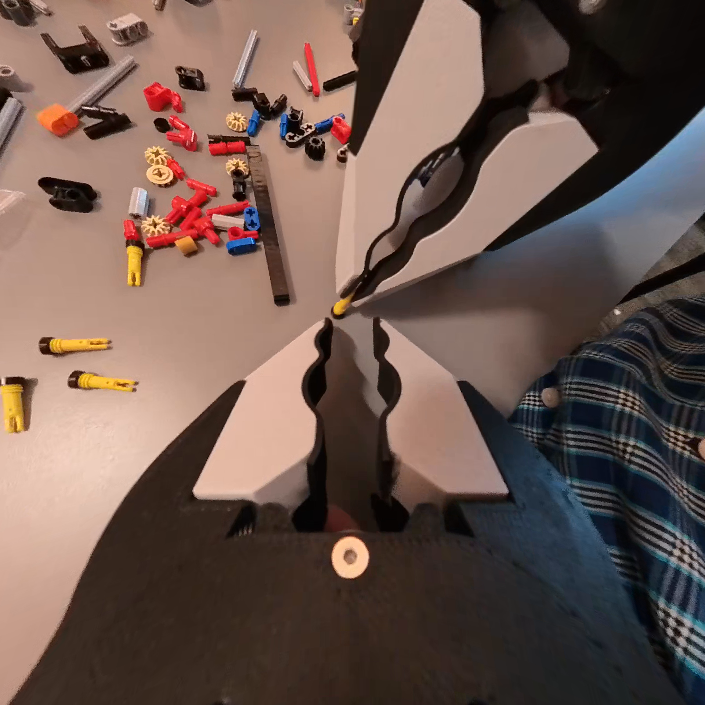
Operator: The long black toothed bar at (268, 225) or the grey table at (151, 426): which one is farther away from the camera?
Robot: the long black toothed bar
Operator: Camera distance of the yellow pin at (340, 307)? No need to be exact. Write numbers in words.
Robot: six inches
Operator: depth of the surface at (676, 129)
No need to be exact. Write numbers in words.
Robot: three inches
Operator: Measure the grey table at (151, 426) to the yellow pin at (340, 307), straight line. No need to be exact. Write numbers in words.
Robot: four inches
Operator: Identify whichever of the surface at (296, 700) and the surface at (53, 273) lies farther from the camera.
Robot: the surface at (53, 273)
